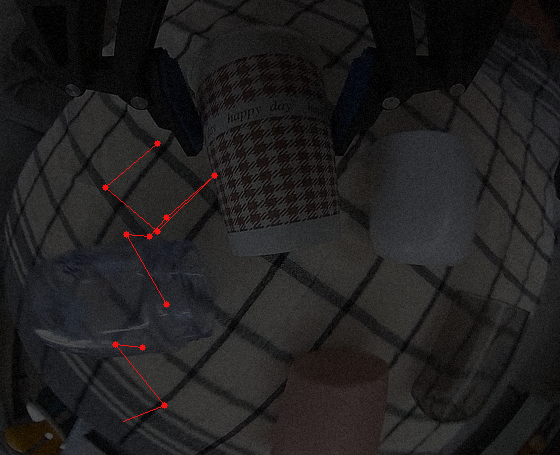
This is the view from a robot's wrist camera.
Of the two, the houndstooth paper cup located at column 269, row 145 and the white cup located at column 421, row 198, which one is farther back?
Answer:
The white cup
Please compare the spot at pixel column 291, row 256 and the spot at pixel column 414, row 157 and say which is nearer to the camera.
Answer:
The spot at pixel column 414, row 157
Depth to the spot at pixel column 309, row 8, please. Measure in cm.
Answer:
Approx. 16.9 cm
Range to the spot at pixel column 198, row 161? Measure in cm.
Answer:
Approx. 15.9 cm
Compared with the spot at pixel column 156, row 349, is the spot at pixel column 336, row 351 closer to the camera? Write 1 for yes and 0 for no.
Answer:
0
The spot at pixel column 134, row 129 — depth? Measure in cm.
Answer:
Approx. 15.9 cm
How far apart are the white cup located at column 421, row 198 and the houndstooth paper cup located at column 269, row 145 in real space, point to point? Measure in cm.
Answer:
Approx. 7.9 cm
